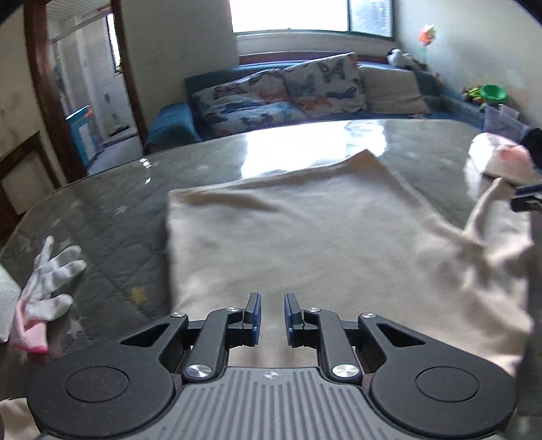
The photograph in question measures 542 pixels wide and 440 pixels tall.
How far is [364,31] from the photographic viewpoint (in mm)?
2025

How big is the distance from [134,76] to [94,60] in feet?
8.894

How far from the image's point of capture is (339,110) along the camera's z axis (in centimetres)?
158.5

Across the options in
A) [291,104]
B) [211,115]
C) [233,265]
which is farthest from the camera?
[291,104]

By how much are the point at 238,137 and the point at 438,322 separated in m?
0.430

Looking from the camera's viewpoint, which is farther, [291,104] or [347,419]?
[291,104]

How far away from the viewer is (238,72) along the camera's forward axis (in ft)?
4.784

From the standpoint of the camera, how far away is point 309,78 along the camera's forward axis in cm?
150.2

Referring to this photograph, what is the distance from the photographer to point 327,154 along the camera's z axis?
361mm

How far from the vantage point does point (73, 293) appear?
0.197 meters

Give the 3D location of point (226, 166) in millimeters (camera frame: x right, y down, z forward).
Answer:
(-68, -105, 355)

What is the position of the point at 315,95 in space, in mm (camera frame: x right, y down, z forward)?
(300, -1004, 1552)

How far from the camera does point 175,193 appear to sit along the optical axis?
12.12 inches

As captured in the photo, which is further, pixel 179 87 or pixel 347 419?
pixel 179 87

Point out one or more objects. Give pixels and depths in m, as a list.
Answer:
- blue sofa (176, 122): 1.018 m
- cream garment (305, 244): 0.228 m
- grey star-quilted mattress (112, 217): 0.290 m

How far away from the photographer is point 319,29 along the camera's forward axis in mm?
1975

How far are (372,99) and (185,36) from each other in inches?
58.56

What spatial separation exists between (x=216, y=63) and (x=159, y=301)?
184.8 cm
